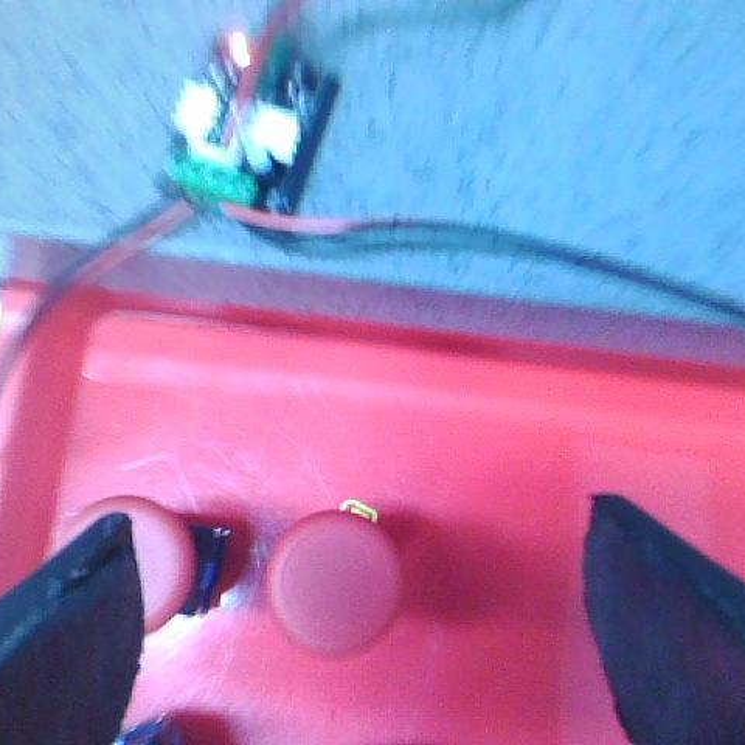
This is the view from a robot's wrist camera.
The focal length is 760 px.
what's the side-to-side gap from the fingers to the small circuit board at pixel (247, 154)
3.1 centimeters left
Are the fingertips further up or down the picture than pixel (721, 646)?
up
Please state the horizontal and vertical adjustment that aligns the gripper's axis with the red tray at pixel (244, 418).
4.6 centimeters left / 5.2 centimeters down
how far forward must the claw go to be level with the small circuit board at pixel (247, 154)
10.1 centimeters
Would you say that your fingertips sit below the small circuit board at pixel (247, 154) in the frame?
yes
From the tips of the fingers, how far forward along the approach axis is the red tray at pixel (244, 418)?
16.1 centimeters
